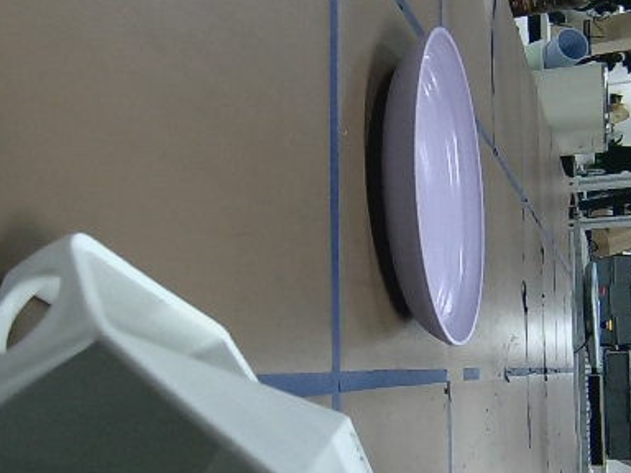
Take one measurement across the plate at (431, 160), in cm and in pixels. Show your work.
Actual size ≈ 17.0 cm
Opposite edges: (420, 41), (445, 340)
Apparent size = √((445 - 420)² + (340 - 41)²) = 300 px
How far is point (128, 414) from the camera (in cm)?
12.3
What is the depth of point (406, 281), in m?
0.42
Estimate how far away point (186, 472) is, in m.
0.12
